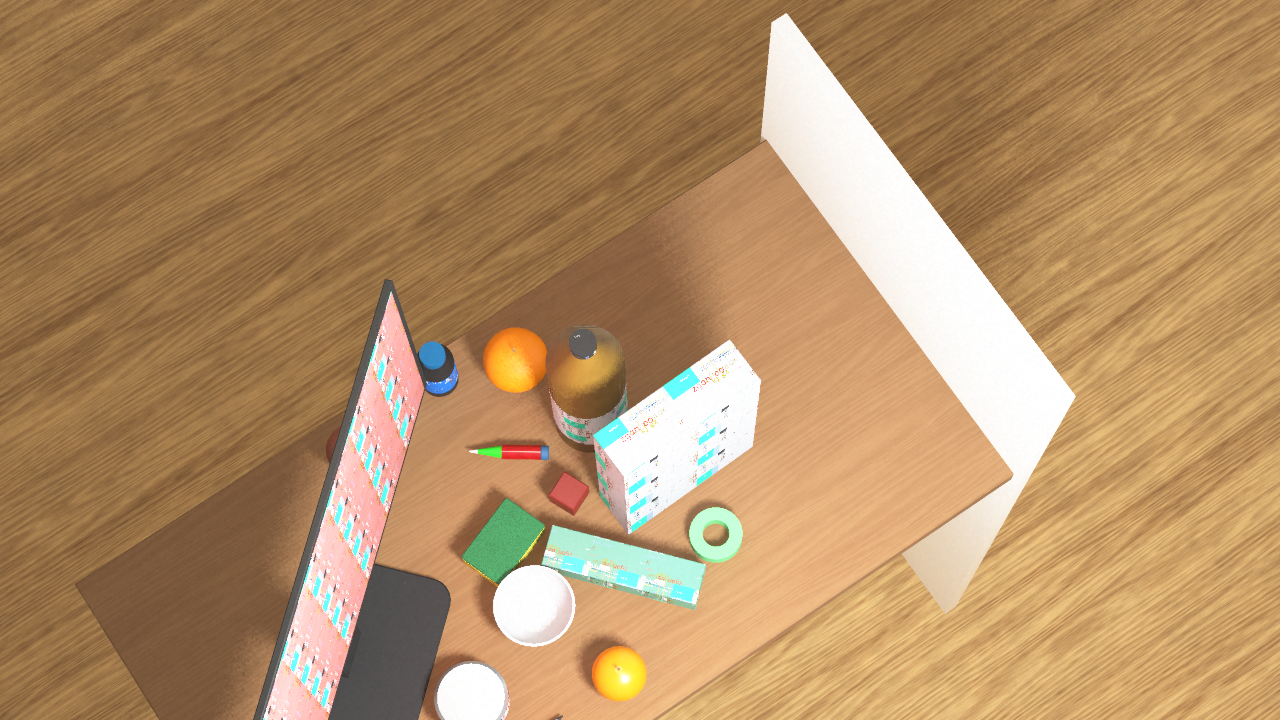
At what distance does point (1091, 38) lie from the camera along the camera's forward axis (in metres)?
4.104

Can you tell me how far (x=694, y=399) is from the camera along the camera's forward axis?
2761 mm

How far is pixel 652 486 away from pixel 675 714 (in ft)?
3.318

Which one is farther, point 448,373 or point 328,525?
point 448,373

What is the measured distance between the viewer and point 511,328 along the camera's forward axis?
3.033 m

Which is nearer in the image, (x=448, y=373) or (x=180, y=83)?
(x=448, y=373)

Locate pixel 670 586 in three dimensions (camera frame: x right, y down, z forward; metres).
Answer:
(0.035, 0.261, 2.961)

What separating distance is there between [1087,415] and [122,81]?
1613mm

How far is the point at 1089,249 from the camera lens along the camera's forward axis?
13.138ft

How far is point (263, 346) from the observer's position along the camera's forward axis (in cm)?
397.5

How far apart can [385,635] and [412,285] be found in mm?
1114

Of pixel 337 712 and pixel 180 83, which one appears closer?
pixel 337 712

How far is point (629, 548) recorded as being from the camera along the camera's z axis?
2.974m

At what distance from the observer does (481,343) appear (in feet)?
10.122

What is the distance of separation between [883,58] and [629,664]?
1497 millimetres

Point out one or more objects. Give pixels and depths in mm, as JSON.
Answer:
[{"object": "box", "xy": [624, 567], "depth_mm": 2968}]

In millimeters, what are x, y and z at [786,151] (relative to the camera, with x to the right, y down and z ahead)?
(177, -252, 3103)

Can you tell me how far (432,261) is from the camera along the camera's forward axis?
4.011 m
